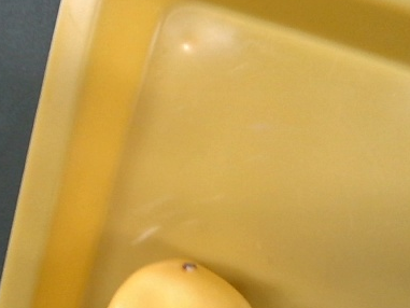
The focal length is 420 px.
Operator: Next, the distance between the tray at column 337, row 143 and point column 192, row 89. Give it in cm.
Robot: Around 6 cm, point to point.
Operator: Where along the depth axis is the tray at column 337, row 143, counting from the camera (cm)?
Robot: Roughly 16 cm.
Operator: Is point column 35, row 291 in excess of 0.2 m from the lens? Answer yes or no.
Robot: no
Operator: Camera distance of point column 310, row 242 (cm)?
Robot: Approximately 16 cm.
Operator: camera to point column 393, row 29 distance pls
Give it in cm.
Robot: The depth is 15 cm.
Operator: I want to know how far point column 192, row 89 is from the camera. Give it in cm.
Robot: That's 16 cm.
